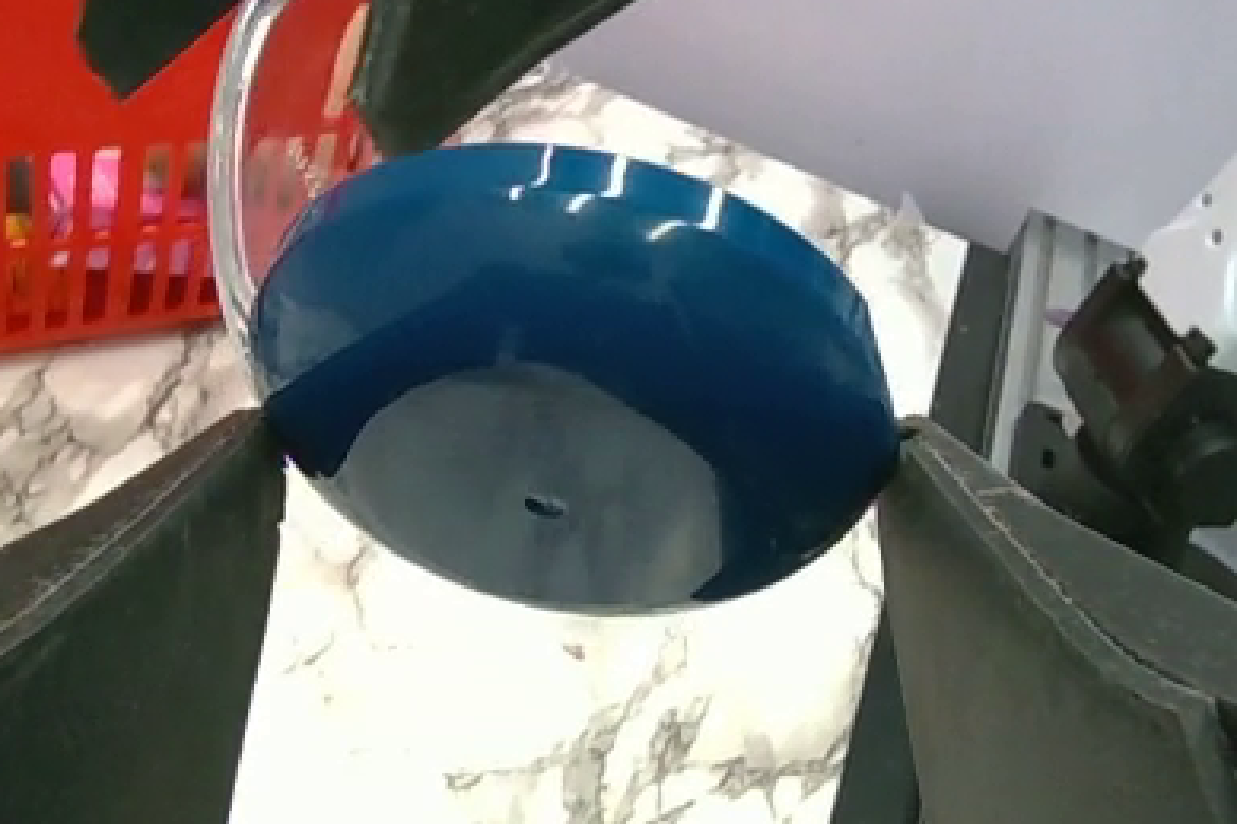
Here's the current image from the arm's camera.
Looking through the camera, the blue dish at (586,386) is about 11.5 cm away.
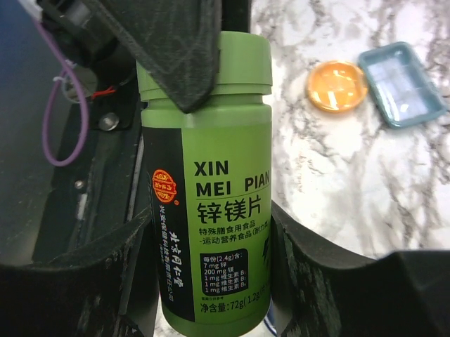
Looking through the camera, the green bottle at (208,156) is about 8.7 cm away.
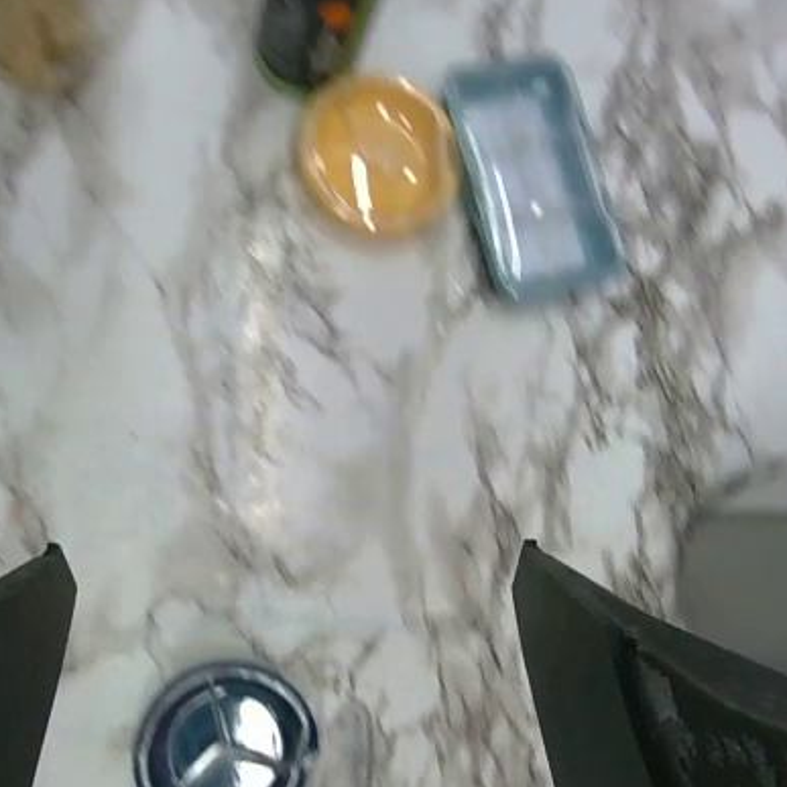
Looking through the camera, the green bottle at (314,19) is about 31.8 cm away.
